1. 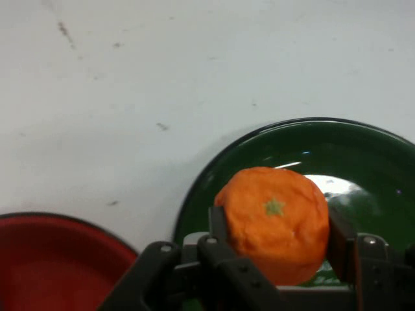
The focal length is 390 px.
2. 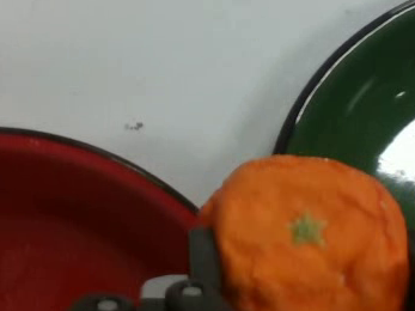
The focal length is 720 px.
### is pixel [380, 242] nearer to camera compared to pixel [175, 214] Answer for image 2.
Yes

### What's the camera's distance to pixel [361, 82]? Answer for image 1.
0.357 m

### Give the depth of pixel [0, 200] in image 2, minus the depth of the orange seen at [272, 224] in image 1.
0.128 m

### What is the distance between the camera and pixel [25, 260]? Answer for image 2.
0.284 m

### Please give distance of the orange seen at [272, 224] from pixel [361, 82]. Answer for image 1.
0.248 m

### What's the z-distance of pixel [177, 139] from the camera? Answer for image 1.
0.341 m

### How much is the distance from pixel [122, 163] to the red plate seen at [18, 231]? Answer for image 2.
0.055 m

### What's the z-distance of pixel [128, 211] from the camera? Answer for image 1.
0.319 m

